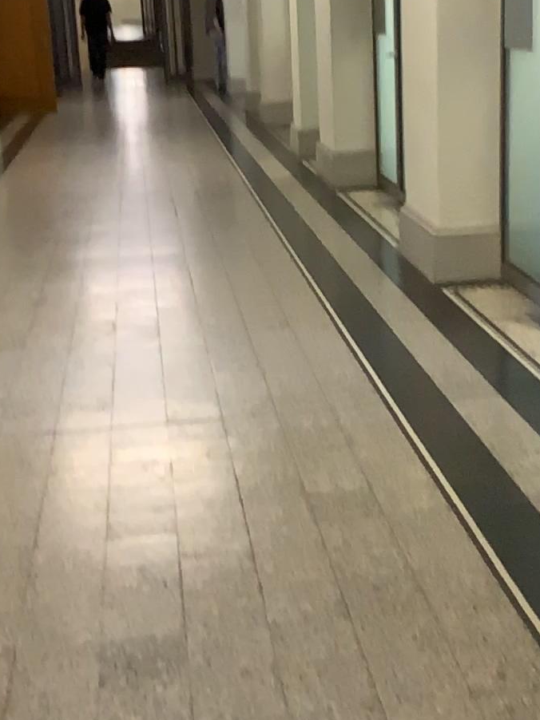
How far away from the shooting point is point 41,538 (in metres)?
3.70

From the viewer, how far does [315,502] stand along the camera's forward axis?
3858 mm

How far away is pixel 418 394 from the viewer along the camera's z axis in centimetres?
479

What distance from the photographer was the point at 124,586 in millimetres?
3376

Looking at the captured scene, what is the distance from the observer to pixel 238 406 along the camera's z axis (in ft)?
15.4

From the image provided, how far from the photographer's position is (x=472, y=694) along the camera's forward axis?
277 centimetres

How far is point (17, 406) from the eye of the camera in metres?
4.78

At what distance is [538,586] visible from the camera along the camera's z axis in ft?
10.7

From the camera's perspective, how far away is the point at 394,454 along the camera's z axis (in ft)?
13.8
